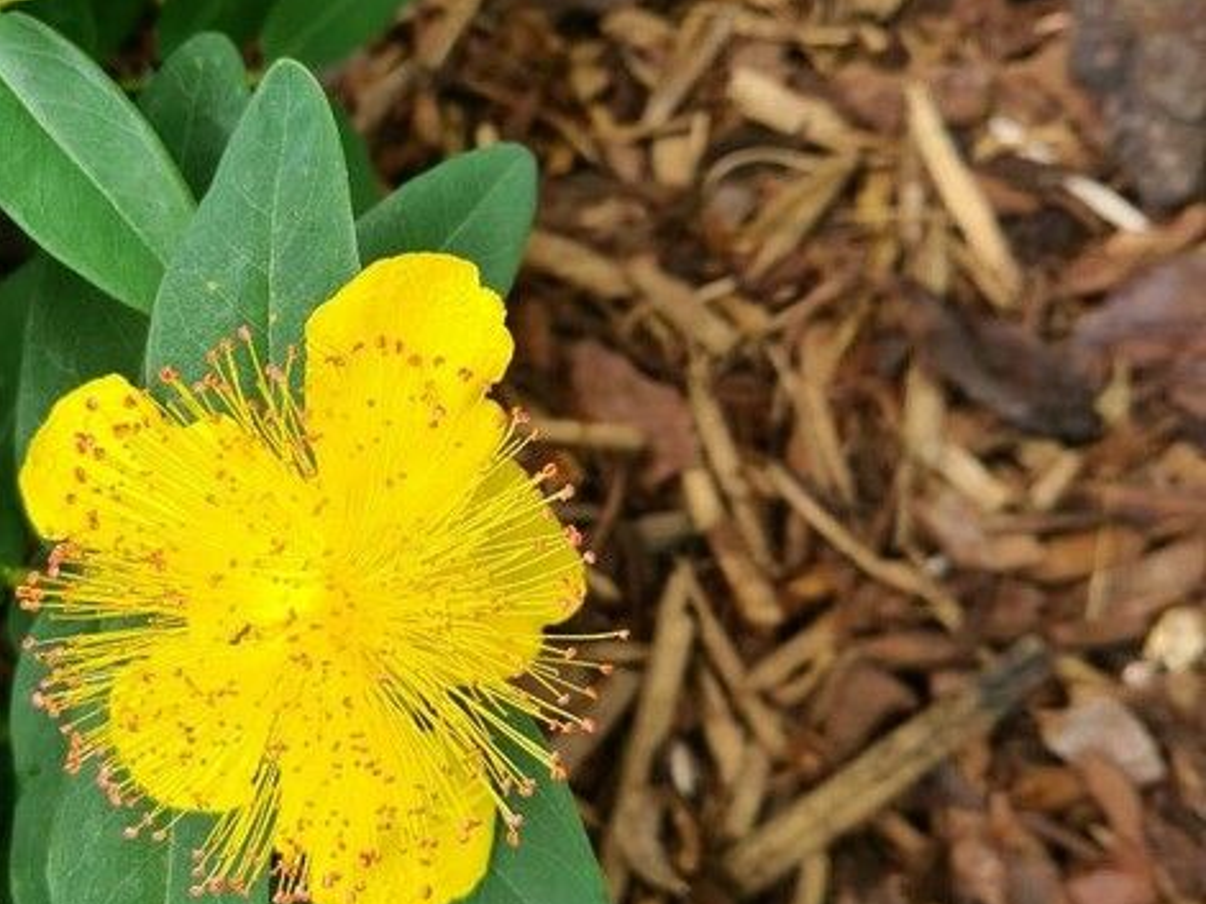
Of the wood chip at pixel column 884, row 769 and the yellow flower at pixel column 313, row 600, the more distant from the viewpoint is the wood chip.
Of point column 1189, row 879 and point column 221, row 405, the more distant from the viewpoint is point column 1189, row 879.
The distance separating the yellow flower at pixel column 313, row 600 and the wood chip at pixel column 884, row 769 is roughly 5.6 inches.
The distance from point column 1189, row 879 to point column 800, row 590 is 2.9 inches.
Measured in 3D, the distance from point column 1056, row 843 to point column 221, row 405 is 7.0 inches.
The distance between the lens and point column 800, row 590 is 19.3 inches.
